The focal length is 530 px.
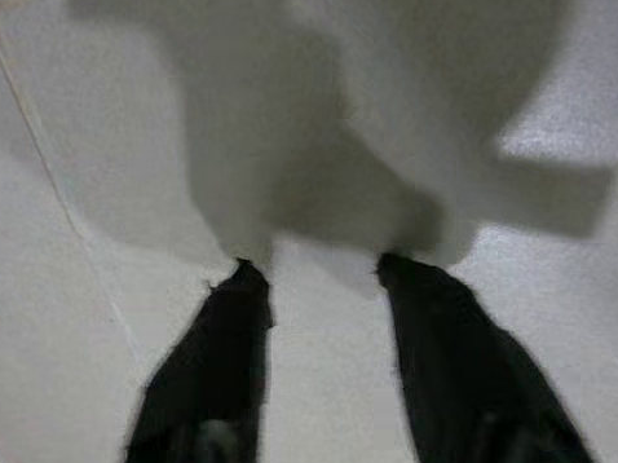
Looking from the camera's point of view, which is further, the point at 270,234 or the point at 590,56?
the point at 270,234

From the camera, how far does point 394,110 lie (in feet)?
0.282

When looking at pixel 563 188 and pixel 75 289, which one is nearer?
pixel 563 188

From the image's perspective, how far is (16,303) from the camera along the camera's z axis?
14.4 centimetres

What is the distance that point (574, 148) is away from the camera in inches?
3.35

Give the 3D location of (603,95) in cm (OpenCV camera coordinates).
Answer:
(4.4, -2.0, 7.9)

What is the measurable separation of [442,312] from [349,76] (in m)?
0.039

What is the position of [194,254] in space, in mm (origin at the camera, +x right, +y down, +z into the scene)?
(-25, 5, 114)

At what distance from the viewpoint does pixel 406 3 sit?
75mm

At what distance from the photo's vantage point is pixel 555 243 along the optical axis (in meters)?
0.097

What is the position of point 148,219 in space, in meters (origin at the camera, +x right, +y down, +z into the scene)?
(-0.034, -0.002, 0.111)

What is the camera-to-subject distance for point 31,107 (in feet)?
0.324

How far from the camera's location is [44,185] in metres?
0.110

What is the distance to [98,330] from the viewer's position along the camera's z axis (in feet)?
0.466

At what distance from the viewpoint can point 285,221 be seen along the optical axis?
104mm

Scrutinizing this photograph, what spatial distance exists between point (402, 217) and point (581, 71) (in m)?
0.037

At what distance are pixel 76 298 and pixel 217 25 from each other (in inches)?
3.36

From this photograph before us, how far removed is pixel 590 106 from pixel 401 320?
4.3 centimetres
